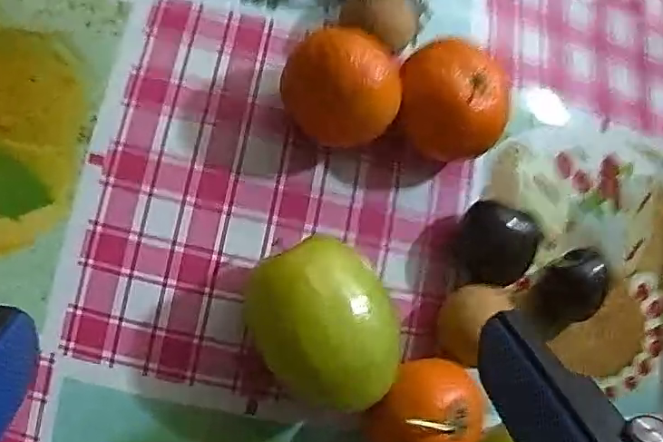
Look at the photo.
the orange fruit at <343, 79> physical width:
36 mm
the green fruit at <323, 320>–the orange fruit at <343, 79> distance:
66 mm
the green fruit at <323, 320> width across:
37 mm
